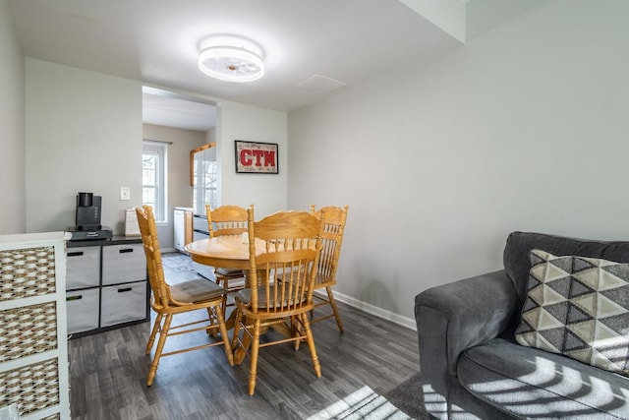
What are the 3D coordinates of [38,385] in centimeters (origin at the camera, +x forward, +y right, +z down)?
(106, -94, 59)

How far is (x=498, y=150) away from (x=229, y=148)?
278 cm

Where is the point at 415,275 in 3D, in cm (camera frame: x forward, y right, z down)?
(267, 86, 56)

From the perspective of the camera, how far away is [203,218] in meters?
4.66

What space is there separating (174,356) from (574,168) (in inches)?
110

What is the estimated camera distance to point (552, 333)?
4.37ft

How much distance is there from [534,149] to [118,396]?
286 cm

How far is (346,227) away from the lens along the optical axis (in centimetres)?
334

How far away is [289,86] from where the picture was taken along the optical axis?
3.21 meters

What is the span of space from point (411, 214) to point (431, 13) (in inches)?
58.2

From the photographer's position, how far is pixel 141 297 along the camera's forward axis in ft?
9.08

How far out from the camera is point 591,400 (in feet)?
3.43

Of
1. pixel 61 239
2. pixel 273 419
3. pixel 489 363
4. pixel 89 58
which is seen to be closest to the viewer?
pixel 61 239

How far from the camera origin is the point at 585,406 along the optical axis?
41.2 inches

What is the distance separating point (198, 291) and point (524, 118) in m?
2.40

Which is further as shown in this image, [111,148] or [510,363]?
[111,148]

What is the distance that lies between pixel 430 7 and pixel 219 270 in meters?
2.58

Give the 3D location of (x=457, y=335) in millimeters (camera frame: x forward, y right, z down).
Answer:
(1366, 624, 549)

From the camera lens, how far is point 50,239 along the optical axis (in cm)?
106

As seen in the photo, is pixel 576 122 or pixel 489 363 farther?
pixel 576 122

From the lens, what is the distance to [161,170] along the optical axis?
611 centimetres

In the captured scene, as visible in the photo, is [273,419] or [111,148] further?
[111,148]

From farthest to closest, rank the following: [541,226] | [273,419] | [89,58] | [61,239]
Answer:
1. [89,58]
2. [541,226]
3. [273,419]
4. [61,239]
